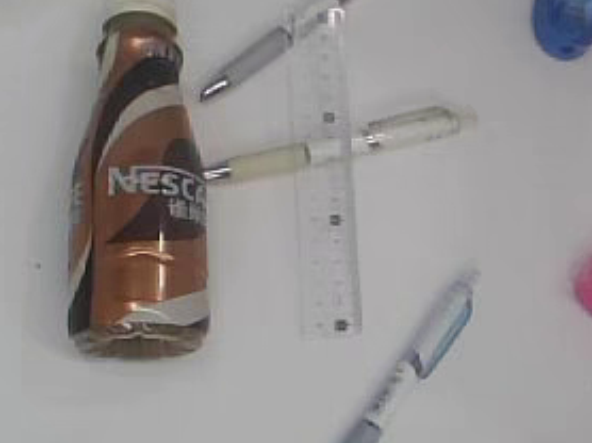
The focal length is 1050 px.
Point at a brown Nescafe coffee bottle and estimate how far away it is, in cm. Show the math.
Location: (139, 250)
Edges: (75, 170), (201, 170)
Apparent size = 201 - 75 = 126 px
Real size ≈ 5.1 cm
Distance = focal length * real size / apparent size = 1050 * 5.1 / 126 = 42.5 cm
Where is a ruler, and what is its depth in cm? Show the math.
Location: (320, 94)
Edges: (315, 12), (332, 337)
Apparent size = sqrt((332 - 315)^2 + (337 - 12)^2) = 325 px
Real size ≈ 16.2 cm
Distance = focal length * real size / apparent size = 1050 * 16.2 / 325 = 52.3 cm
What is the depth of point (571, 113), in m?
0.545
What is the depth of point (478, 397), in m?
0.489
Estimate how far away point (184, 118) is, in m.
0.449
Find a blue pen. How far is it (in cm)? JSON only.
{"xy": [444, 324], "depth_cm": 48.7}
